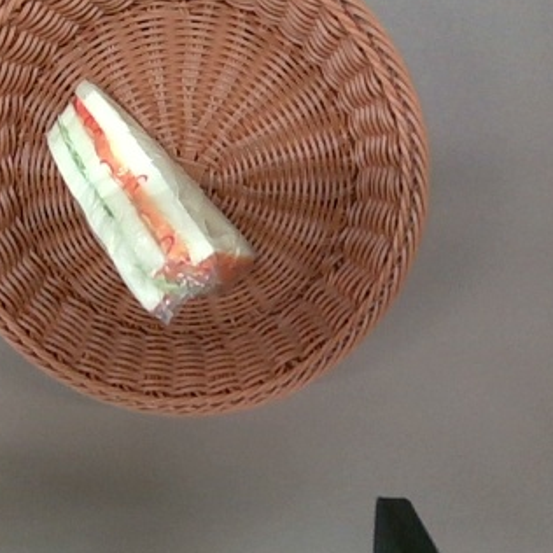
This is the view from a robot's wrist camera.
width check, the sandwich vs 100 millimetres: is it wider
no
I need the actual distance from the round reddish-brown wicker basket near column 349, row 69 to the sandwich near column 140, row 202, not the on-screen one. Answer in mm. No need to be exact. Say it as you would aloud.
one hundred forty-seven millimetres
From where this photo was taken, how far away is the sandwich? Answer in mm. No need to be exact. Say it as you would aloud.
three hundred fifty-six millimetres
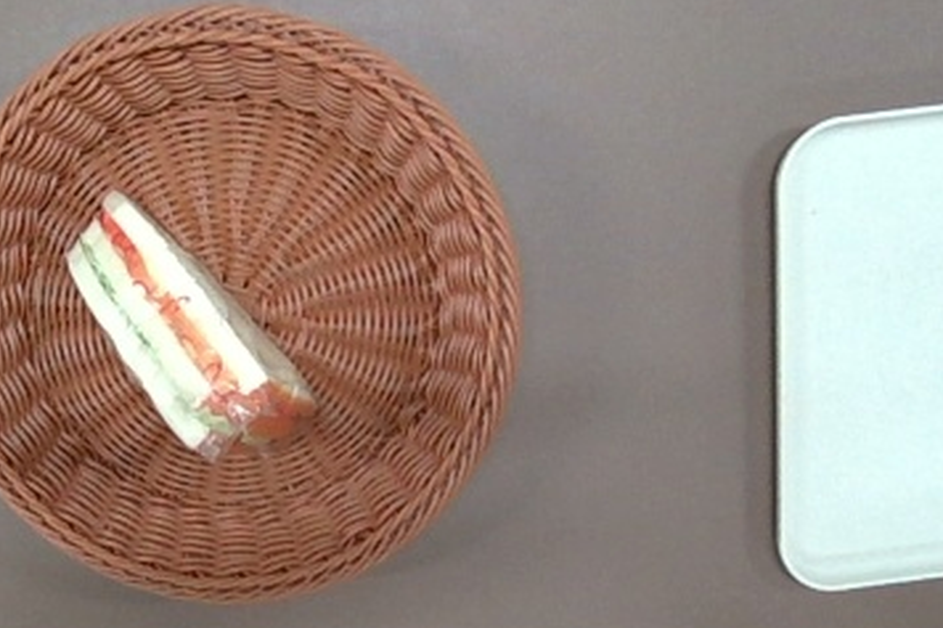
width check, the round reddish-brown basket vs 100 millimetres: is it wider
yes
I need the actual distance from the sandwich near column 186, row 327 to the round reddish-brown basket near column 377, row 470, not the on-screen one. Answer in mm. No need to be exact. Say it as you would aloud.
one hundred forty-eight millimetres
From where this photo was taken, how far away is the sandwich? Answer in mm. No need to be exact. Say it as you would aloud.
four hundred sixty-three millimetres
